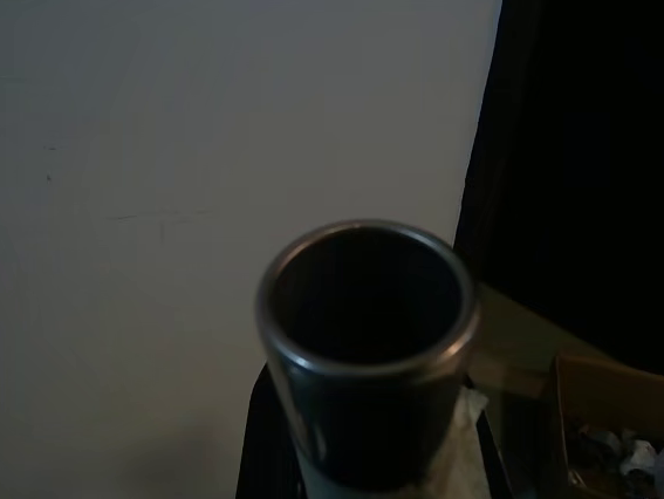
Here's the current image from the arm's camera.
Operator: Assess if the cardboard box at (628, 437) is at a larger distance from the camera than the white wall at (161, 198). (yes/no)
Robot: yes
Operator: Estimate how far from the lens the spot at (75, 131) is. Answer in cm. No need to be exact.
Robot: 30
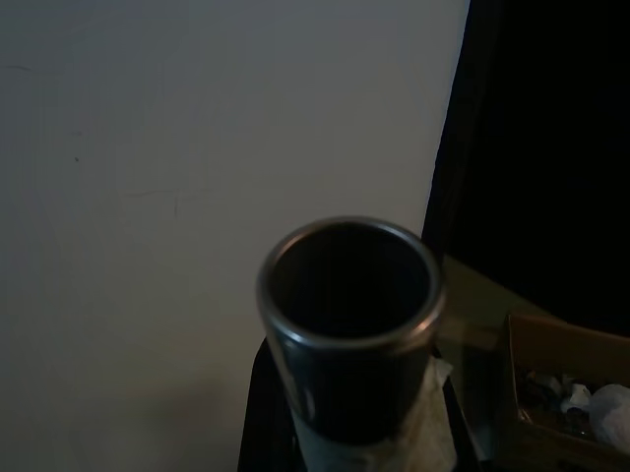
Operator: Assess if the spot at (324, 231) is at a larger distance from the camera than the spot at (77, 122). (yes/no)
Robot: no
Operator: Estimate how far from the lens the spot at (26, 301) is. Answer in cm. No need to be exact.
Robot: 36
